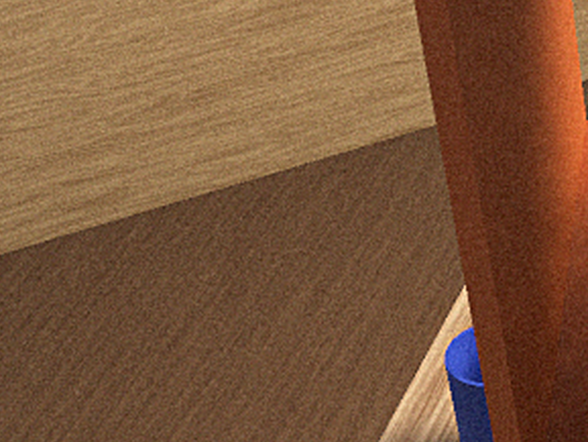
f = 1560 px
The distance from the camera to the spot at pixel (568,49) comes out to 0.776m.
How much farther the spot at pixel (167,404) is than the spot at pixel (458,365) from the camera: 1.698m.
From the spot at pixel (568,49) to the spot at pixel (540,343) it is 0.202m.
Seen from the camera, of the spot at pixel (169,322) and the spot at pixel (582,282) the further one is the spot at pixel (169,322).
